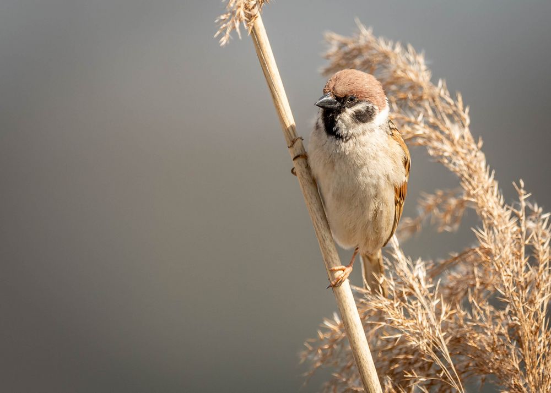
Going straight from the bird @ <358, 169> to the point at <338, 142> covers 1.9 cm.
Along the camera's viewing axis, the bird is 39.2 cm out.
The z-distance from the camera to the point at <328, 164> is 38.5 cm.
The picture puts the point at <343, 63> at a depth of 37.1 cm.
